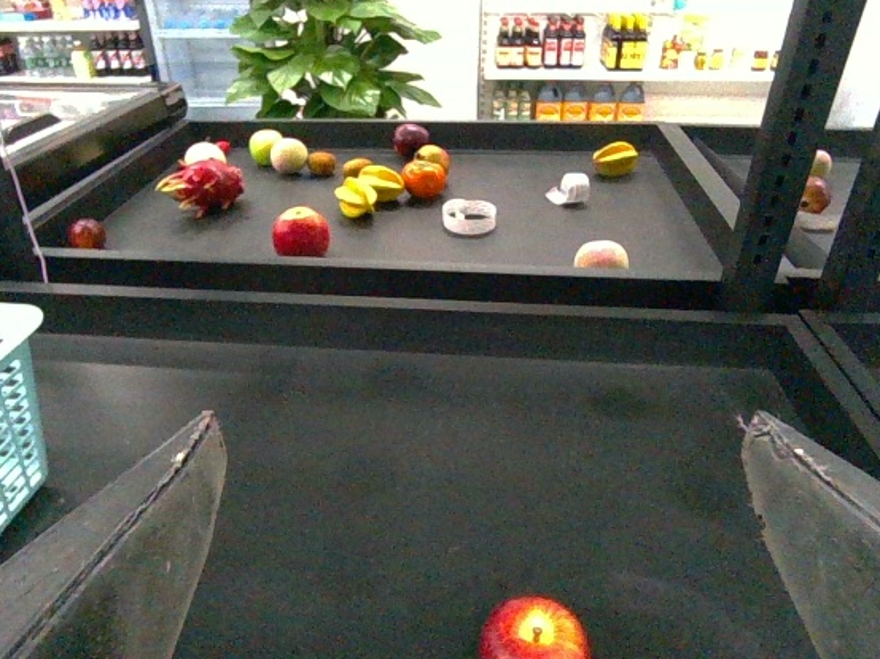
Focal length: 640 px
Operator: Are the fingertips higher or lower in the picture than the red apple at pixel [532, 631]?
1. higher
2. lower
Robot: 1
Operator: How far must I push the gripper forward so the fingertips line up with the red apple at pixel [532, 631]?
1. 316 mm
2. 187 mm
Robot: 2
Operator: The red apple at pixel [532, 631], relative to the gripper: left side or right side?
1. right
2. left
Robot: 1
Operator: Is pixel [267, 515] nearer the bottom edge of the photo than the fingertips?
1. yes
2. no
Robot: 1
